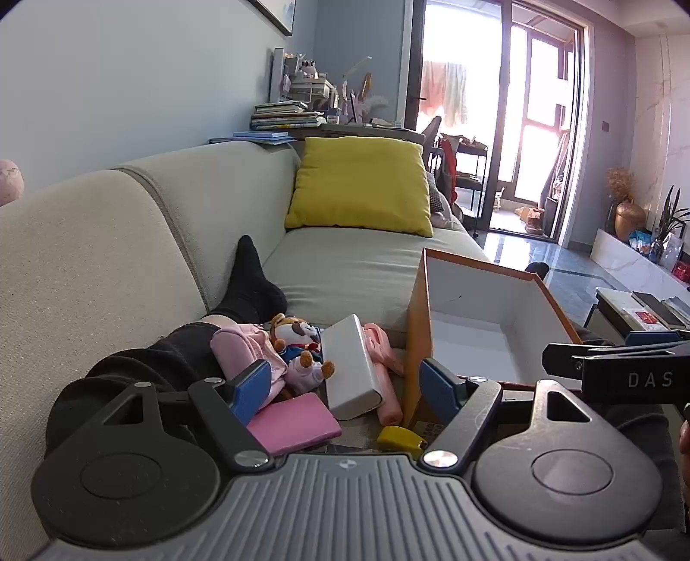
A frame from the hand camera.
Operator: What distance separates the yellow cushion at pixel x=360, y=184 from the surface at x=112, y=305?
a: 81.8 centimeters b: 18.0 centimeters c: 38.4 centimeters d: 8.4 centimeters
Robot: a
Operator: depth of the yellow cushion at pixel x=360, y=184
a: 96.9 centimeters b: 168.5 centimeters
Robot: a
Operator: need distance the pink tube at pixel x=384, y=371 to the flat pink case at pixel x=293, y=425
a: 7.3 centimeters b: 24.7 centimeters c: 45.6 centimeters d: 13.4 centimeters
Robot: d
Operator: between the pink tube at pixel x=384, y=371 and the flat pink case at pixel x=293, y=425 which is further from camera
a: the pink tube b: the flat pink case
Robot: a
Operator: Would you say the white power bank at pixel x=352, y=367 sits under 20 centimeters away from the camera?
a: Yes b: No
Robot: b
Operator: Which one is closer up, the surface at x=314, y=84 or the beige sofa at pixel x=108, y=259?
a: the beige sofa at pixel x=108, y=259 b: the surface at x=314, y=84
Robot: a
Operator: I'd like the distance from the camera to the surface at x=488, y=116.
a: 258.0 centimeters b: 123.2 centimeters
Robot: a
